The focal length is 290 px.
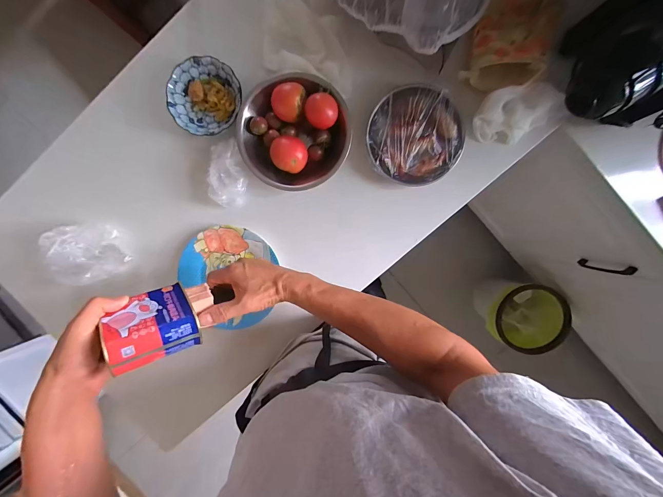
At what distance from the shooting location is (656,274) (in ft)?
2.095

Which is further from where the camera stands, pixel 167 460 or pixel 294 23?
pixel 167 460

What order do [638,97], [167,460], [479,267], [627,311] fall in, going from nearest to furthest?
[638,97] < [167,460] < [627,311] < [479,267]

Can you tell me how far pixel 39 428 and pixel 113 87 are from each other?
1.726ft

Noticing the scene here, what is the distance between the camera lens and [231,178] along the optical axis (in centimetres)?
49.8

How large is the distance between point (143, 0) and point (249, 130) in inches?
48.76

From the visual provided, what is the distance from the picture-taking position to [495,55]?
17.27 inches

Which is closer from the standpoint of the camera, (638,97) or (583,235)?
(638,97)

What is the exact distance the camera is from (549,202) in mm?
818

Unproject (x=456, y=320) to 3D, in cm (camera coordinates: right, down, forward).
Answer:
(59.3, 33.8, 136.0)

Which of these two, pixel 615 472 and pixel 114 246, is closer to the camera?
pixel 615 472

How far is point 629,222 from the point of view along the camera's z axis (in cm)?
58.5

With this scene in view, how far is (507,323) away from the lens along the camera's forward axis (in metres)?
1.145

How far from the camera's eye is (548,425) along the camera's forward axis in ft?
0.719

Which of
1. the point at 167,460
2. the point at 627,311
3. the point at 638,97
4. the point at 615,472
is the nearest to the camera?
the point at 615,472

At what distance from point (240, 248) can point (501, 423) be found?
1.489 ft

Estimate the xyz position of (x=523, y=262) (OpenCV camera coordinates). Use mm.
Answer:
(728, 54, 1093)

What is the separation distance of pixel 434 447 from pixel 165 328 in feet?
0.965

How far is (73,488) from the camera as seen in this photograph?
274 millimetres

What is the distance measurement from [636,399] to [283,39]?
2140 millimetres

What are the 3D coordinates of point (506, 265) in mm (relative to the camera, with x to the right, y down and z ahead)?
(707, 68, 1165)

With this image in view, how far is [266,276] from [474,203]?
103.0cm

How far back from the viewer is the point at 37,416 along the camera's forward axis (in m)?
0.278
